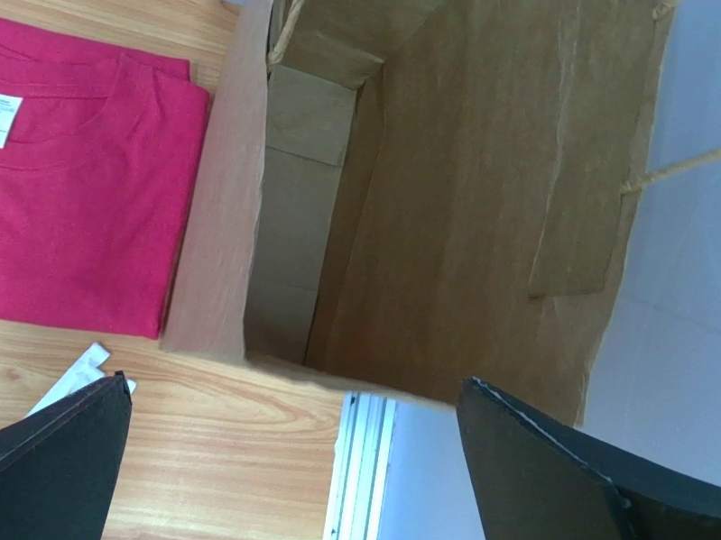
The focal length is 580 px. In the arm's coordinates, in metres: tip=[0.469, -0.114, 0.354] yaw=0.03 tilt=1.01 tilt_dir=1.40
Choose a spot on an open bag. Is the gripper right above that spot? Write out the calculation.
Open bag: at (429, 203)
Going straight down, the gripper lands at: (177, 382)
Offset right in the image ≈ 0.133 m
Offset up in the image ≈ 0.106 m
Image right, in the arm's axes = (cos(yaw), sin(yaw)) = (cos(0.03), sin(0.03)) = (1.000, 0.030)
Image up, in the arm's axes = (-sin(yaw), cos(yaw)) = (-0.030, 1.000)
Move = offset right × image right + offset up × image up = 0.133 × (1.000, 0.030) + 0.106 × (-0.030, 1.000) = (0.130, 0.110) m
Goal = tip + move = (0.469, -0.114) + (0.130, 0.110) = (0.599, -0.004) m
Length of the move = √(0.130² + 0.110²) = 0.170 m
Lined up (within 0.02 m)? 0.170 ≥ 0.02, so no
